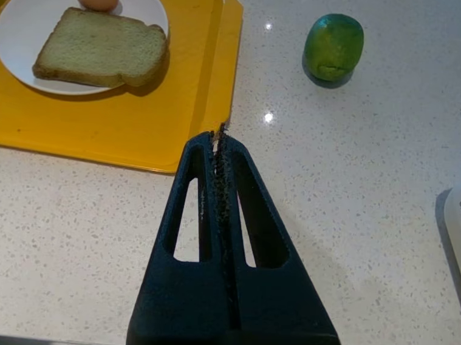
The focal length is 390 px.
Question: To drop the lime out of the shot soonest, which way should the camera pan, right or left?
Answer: left

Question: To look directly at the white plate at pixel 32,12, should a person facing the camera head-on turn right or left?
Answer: right

